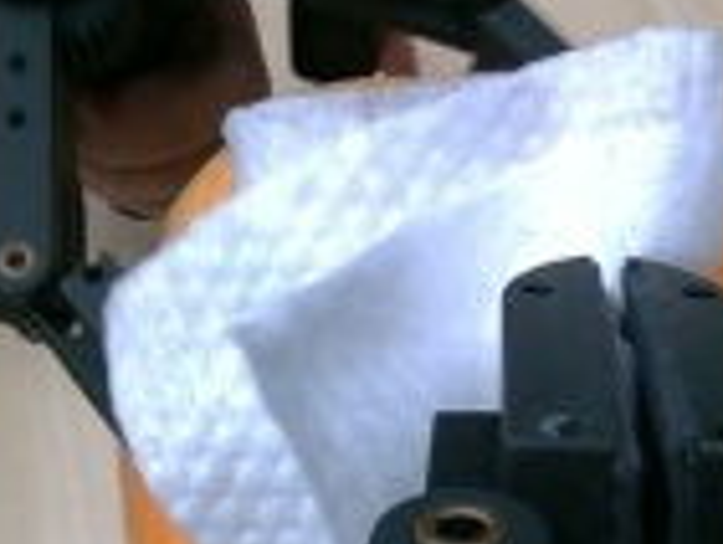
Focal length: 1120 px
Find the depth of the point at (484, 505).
Approximately 2.8 in.
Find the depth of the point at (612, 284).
Approximately 4.5 in.
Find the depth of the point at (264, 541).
Approximately 4.6 in.
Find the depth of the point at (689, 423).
Approximately 2.9 in.
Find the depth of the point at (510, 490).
Approximately 2.9 in.
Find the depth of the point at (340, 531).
Approximately 4.5 in.
